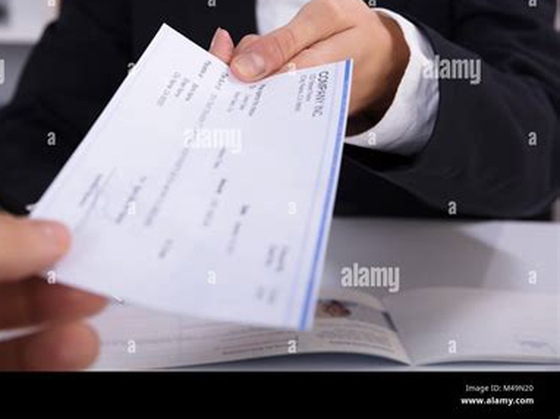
distance from camera to the check paper at (205, 189) (inches): 22.9
the white shirt cuff at (406, 101) depth (from camera) (inches): 32.4
point (223, 66) range from camera (inches): 28.7
point (430, 104) vs point (483, 28) farther: point (483, 28)
estimated 3D distance, the check paper at (205, 189) to the white shirt cuff at (406, 101) (inches): 11.1
depth to point (25, 308) (inches): 23.4
range point (483, 28) to point (430, 104) (inches): 11.4
